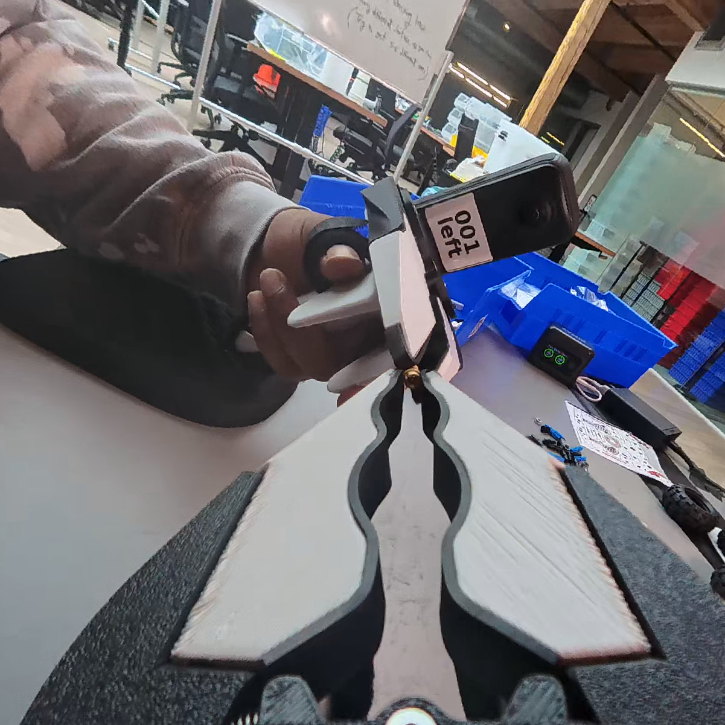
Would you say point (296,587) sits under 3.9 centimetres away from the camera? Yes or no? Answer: no
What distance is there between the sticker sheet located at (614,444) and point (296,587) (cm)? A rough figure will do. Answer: approx. 58 centimetres
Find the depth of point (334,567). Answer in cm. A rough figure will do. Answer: approx. 7 centimetres
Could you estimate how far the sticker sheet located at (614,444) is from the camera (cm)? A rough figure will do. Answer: approx. 55 centimetres
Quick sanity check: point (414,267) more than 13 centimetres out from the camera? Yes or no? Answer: yes
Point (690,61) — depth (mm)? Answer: approx. 4996 millimetres
